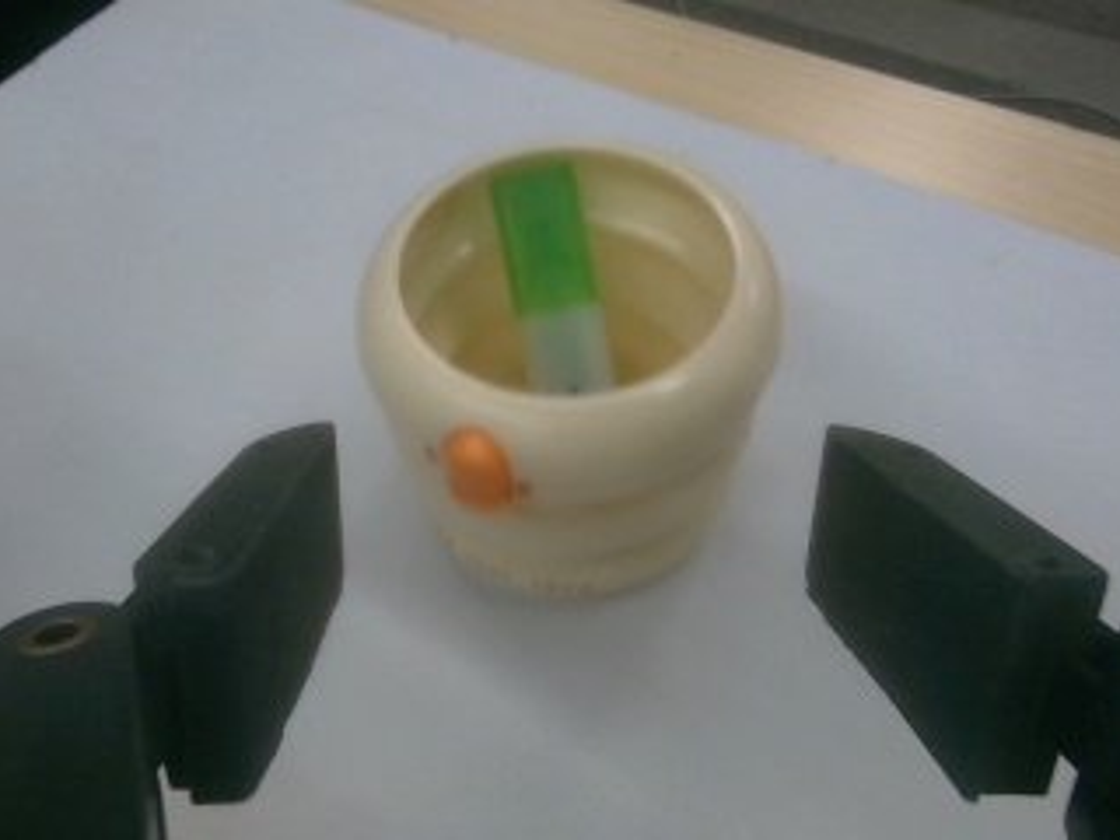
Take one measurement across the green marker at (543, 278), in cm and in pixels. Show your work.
Real size ~ 2.2 cm
Edge pixels: (508, 286), (593, 269)
Apparent size = sqrt((593 - 508)**2 + (286 - 269)**2) = 87 px
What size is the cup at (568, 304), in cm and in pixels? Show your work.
Real size ~ 12.6 cm
Edge pixels: (568, 145), (568, 596)
Apparent size = 596 - 145 = 451 px
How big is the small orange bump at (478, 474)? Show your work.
Real size ~ 2.1 cm
Edge pixels: (452, 431), (499, 509)
Apparent size = sqrt((499 - 452)**2 + (509 - 431)**2) = 91 px
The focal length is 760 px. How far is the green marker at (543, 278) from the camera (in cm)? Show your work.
Depth = focal length * real size / apparent size = 760 * 2.2 / 87 = 19.2 cm
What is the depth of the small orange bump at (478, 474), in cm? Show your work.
Depth = focal length * real size / apparent size = 760 * 2.1 / 91 = 17.5 cm
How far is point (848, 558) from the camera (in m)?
0.090
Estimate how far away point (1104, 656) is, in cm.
6.6
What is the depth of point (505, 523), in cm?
19.2
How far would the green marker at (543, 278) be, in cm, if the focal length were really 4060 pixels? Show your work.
Depth = focal length * real size / apparent size = 4060 * 2.2 / 87 = 102.7 cm
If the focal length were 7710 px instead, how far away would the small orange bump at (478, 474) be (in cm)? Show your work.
Depth = focal length * real size / apparent size = 7710 * 2.1 / 91 = 177.9 cm
